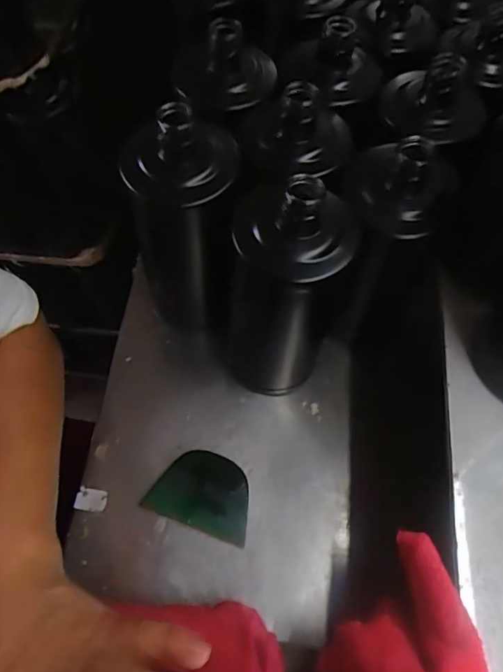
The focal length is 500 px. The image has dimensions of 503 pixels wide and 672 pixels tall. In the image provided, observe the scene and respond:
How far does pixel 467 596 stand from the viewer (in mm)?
259

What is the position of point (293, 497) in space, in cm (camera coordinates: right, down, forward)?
(3.3, 12.6, 39.1)

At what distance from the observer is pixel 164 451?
0.40 meters

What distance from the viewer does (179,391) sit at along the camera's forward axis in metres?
0.43

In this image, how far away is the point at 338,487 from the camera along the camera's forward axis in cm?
39.8

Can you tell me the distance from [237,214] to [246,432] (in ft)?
0.60

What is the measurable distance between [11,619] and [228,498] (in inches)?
6.85

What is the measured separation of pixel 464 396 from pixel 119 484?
0.859ft

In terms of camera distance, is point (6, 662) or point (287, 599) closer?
point (6, 662)

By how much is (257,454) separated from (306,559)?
0.280ft

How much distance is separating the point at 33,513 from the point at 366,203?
0.28 m

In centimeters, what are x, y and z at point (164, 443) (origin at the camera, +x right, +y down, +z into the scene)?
(-7.1, 8.8, 40.6)

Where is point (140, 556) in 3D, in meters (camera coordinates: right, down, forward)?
(-0.082, 0.163, 0.369)

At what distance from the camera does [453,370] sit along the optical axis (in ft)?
1.04

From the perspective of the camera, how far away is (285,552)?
37.3 centimetres

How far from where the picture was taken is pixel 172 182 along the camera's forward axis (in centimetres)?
32.2

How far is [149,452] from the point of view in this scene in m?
0.40

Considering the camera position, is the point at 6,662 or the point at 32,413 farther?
the point at 32,413

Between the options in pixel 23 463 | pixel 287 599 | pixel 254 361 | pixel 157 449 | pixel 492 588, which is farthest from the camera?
pixel 254 361

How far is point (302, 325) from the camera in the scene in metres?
0.46

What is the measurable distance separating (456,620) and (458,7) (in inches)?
18.27

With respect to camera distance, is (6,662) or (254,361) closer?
(6,662)

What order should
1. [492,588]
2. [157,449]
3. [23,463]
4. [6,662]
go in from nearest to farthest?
[6,662]
[492,588]
[23,463]
[157,449]
